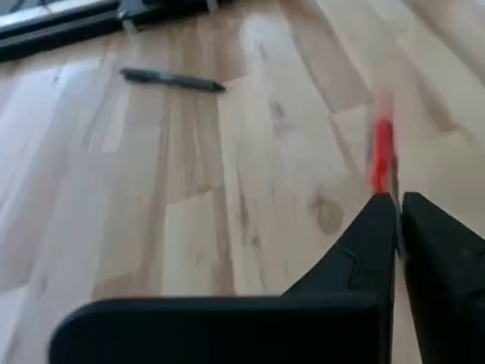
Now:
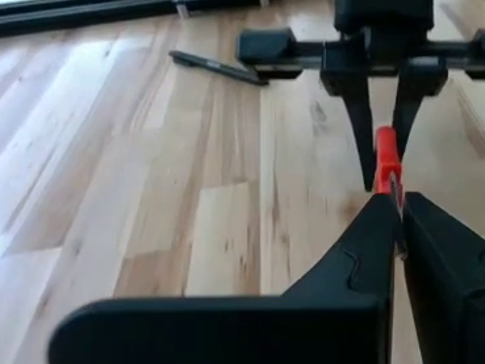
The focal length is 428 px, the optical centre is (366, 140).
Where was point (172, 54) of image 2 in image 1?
[124, 72]
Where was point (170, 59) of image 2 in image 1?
[122, 78]
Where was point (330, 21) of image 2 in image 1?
[282, 16]
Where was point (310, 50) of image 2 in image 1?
moved
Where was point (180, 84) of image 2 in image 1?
[135, 102]
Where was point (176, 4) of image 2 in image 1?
[122, 20]
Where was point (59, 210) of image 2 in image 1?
[22, 247]
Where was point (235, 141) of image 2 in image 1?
[197, 151]
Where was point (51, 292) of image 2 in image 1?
[21, 331]
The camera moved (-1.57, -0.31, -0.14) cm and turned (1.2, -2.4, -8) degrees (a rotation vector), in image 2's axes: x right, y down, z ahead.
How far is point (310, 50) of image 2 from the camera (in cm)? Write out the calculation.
In image 1: it moved, so can't triangulate
Estimated depth ≈ 28.1 cm
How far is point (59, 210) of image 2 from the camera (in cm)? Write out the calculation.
In image 1: (22, 247)
Lens distortion: too large to triangulate
Estimated depth ≈ 31.3 cm
